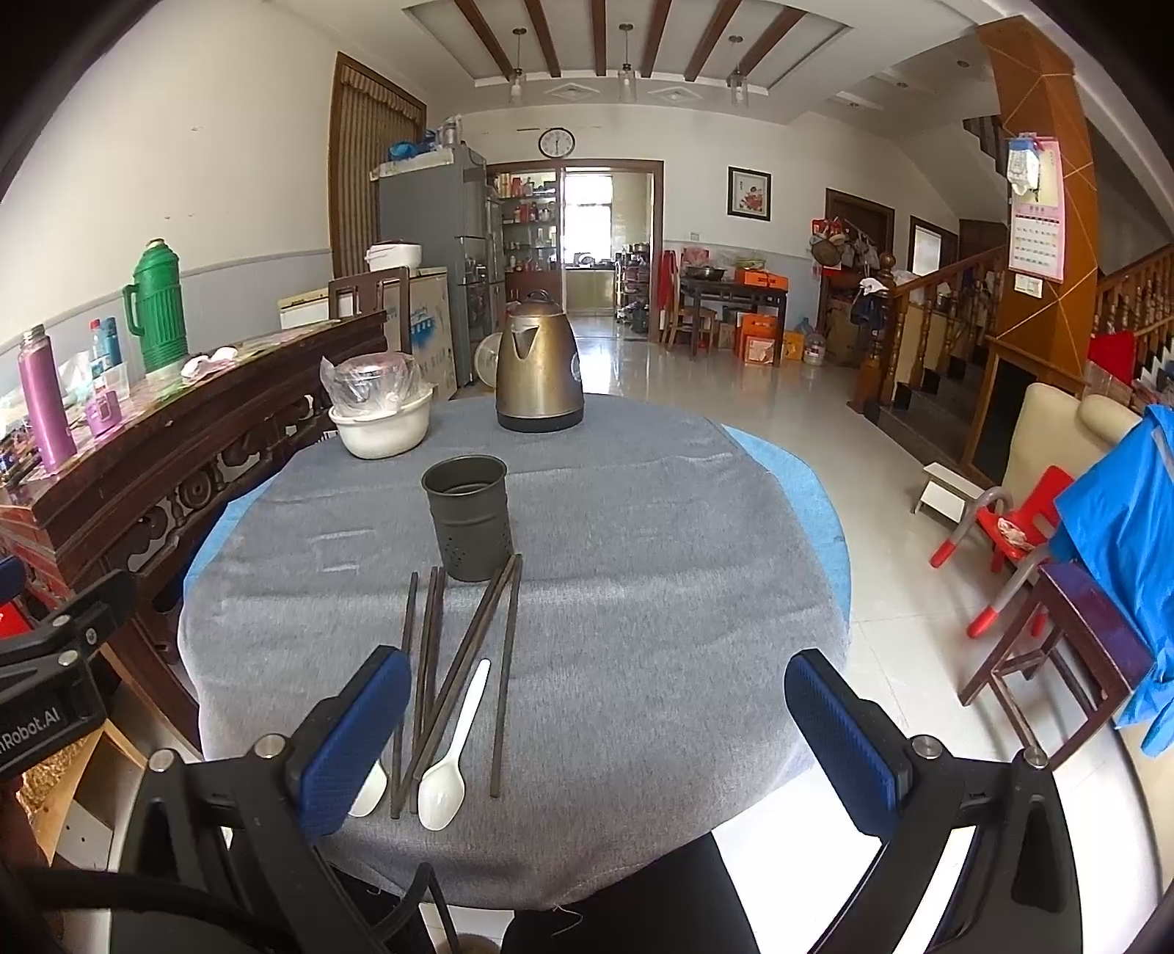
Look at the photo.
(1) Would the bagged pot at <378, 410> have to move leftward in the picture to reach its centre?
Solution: No.
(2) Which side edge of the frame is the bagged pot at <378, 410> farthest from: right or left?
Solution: Right.
